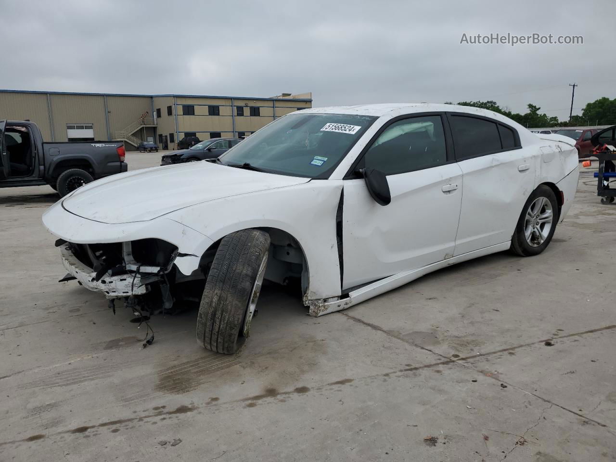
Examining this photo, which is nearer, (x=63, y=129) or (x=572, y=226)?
(x=572, y=226)

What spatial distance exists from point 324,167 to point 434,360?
5.09ft

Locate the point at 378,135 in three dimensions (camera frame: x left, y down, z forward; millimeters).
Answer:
(-550, -737, 3957)

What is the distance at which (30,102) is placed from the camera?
181 ft

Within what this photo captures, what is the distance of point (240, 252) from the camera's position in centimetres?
307

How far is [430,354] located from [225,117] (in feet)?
204

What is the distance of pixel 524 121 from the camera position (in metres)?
69.4

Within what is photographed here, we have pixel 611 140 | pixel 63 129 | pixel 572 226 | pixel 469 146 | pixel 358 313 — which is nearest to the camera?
pixel 358 313

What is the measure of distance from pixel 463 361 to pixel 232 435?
152 cm

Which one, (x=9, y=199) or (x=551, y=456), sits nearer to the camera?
(x=551, y=456)

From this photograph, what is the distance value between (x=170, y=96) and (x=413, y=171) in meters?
60.2

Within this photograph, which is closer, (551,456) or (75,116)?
(551,456)

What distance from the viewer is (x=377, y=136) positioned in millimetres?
3939

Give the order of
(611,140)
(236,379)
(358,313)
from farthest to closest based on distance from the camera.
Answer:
(611,140) > (358,313) > (236,379)

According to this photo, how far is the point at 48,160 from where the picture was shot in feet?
35.8

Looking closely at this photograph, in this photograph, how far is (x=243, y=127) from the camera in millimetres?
64250

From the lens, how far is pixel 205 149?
69.1 ft

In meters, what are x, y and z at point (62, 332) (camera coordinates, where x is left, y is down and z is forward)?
(1.72, 0.71, 3.58)

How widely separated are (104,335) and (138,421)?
1.19 meters

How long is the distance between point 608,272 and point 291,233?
3395 millimetres

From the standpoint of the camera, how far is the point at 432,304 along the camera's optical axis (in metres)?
4.10

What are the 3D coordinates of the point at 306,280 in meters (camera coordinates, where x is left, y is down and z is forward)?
(0.01, 0.35, 3.66)

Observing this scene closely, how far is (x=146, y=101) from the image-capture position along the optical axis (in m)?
63.5
